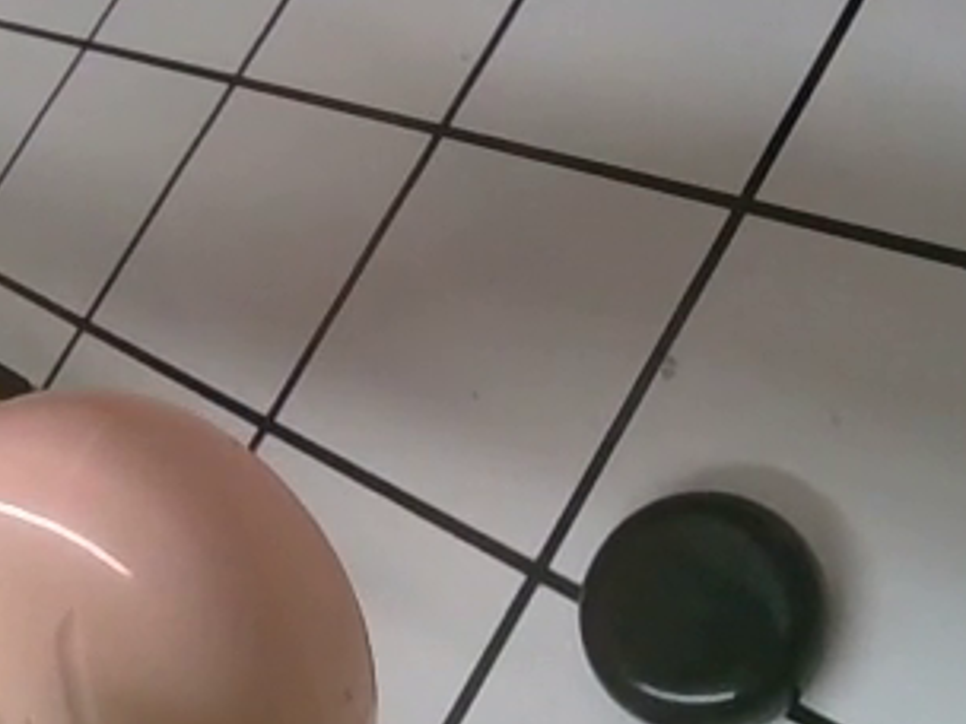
The breadth of the black case is about 0.046 m.
The estimated depth of the black case from the camera is 0.242 m.
